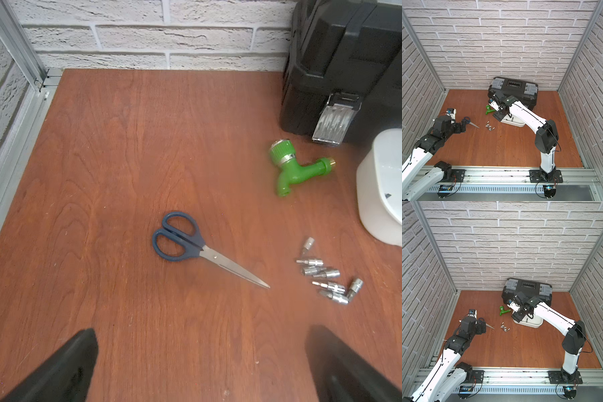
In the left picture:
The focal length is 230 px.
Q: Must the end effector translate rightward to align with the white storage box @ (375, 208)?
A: Yes.
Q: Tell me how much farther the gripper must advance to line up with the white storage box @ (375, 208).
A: 204 millimetres.
